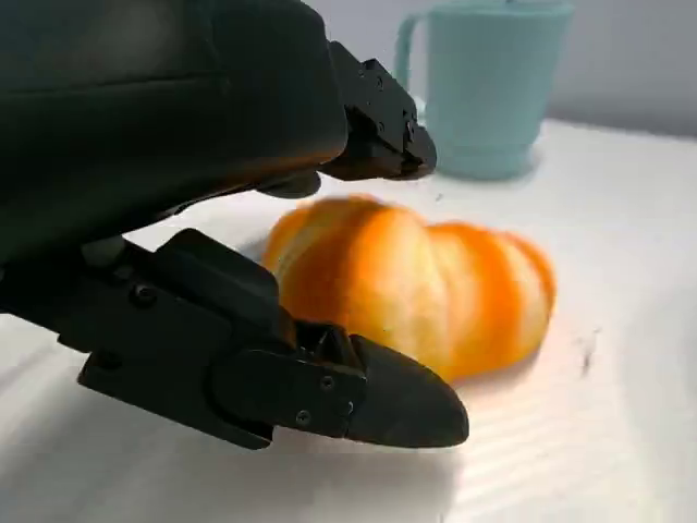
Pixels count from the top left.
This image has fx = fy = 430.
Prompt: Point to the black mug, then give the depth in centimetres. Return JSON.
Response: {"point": null, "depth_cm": null}

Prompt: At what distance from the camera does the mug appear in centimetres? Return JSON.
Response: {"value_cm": 23.9}

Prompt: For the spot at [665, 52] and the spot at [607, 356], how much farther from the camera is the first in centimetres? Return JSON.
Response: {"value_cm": 18.7}

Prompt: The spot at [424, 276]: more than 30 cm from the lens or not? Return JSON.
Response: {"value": false}

